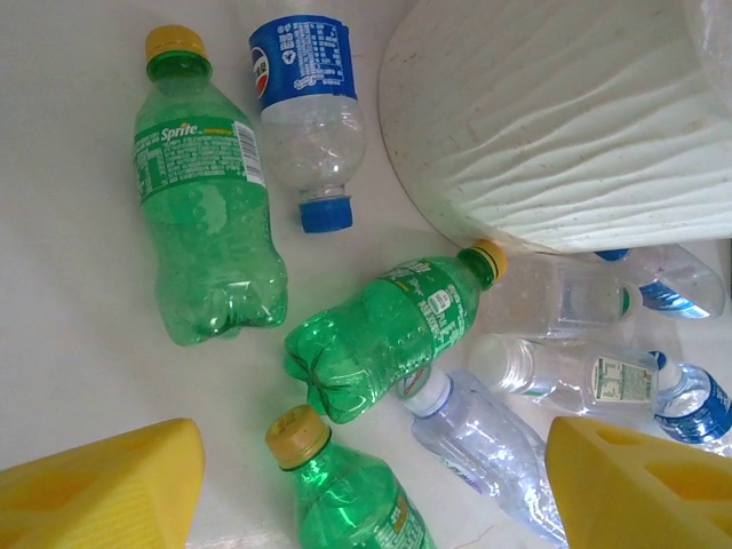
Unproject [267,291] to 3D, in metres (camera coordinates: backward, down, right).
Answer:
(-0.204, 0.008, -0.045)

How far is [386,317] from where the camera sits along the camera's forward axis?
24.0 centimetres

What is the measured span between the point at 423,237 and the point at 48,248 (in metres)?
0.226

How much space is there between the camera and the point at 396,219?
0.319m

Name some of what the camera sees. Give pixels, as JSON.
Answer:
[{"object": "clear bottle", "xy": [307, 103]}]

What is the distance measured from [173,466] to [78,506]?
22mm

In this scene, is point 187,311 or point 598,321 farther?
point 598,321

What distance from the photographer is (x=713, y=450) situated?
41.6cm

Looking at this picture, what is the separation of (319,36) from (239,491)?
0.819ft

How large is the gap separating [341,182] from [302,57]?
0.068 meters

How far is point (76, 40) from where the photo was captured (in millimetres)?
231

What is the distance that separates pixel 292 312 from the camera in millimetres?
273

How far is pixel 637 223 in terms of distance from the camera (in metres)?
0.189

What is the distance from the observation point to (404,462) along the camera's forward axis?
30.1cm

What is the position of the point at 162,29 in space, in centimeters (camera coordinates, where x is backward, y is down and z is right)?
(-22.6, -12.4, -10.3)

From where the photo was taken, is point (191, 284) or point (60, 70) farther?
point (60, 70)

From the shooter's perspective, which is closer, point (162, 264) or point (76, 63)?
point (162, 264)

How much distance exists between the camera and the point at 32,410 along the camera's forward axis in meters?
0.205
